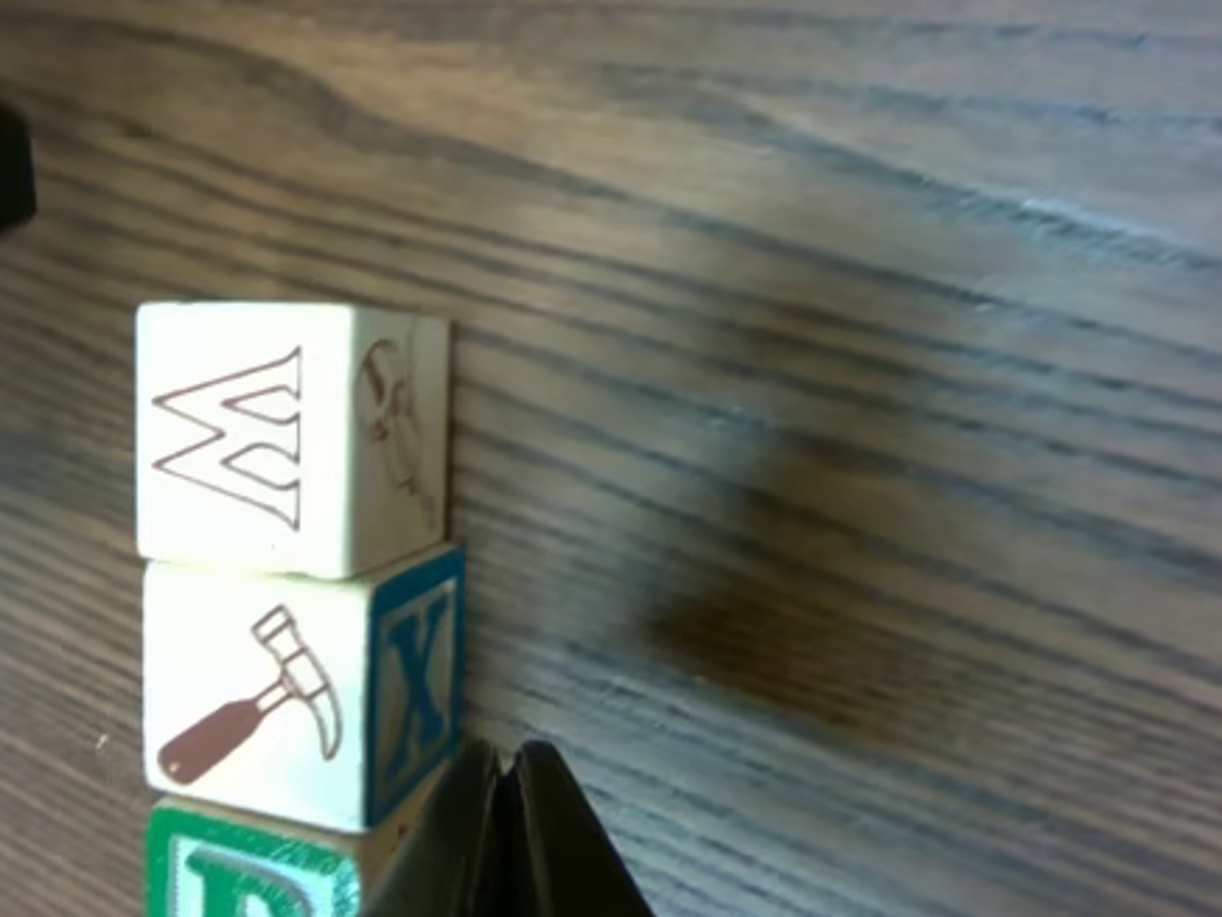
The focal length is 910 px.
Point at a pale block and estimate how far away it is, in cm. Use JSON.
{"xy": [290, 391], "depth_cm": 10.0}
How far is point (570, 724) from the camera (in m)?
0.124
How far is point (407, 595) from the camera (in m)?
0.110
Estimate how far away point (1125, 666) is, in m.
0.102
